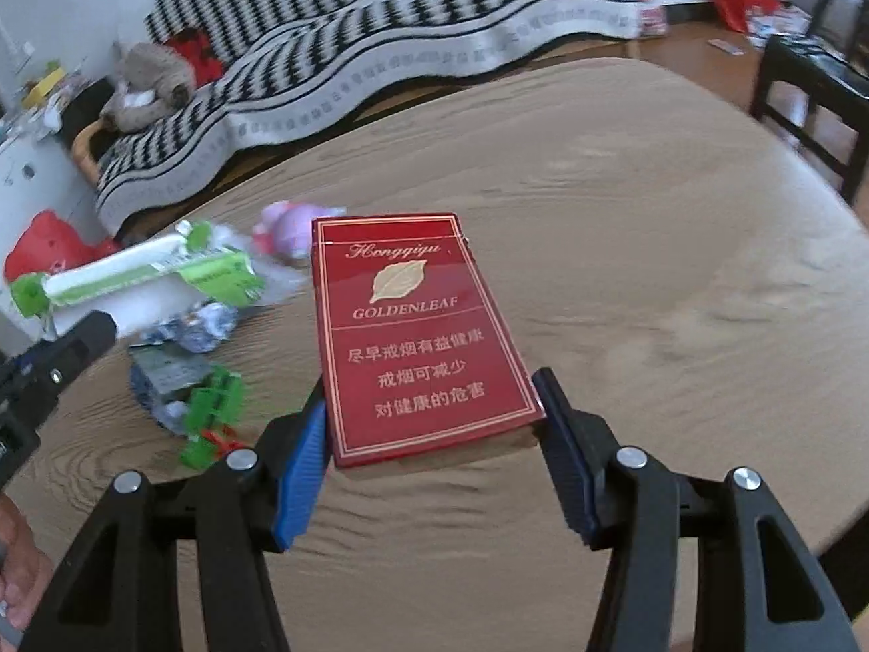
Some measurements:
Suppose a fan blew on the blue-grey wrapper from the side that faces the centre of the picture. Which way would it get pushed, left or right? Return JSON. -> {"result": "left"}
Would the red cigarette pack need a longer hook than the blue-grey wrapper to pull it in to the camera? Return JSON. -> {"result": "no"}
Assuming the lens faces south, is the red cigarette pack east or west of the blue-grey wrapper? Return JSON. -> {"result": "west"}
